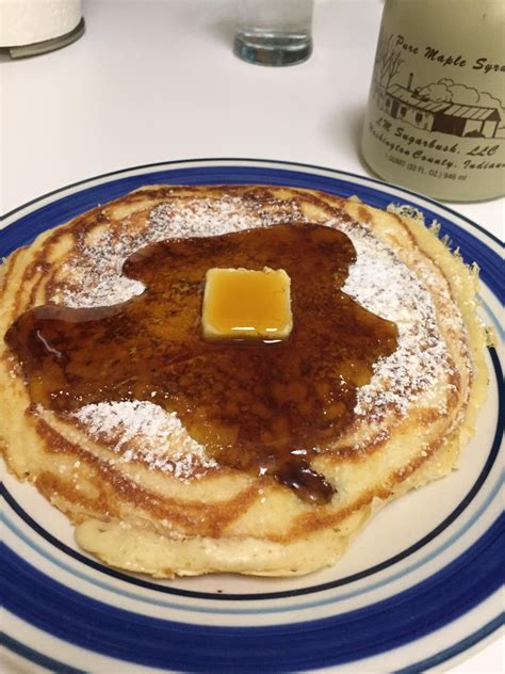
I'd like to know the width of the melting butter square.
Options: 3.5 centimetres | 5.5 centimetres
3.5 centimetres
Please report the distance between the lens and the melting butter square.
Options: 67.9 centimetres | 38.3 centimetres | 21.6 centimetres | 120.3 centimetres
38.3 centimetres
